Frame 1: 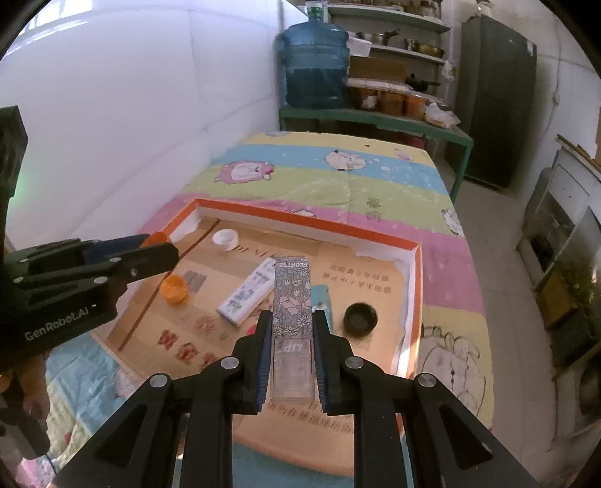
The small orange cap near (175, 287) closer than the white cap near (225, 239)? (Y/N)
Y
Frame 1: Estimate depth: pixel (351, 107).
34.0 inches
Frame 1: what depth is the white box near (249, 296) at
8.3 inches
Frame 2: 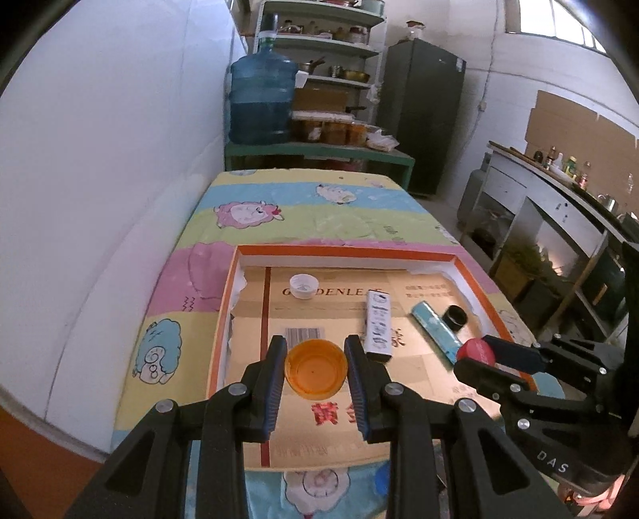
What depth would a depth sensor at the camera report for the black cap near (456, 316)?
9.9 inches
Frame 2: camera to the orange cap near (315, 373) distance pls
4.6 inches
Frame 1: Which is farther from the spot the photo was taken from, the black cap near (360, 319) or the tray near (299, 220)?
The tray
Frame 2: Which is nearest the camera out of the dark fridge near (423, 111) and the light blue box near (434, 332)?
The light blue box
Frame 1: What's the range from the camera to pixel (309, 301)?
4.6 inches
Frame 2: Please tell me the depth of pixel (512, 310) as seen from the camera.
11.3 inches
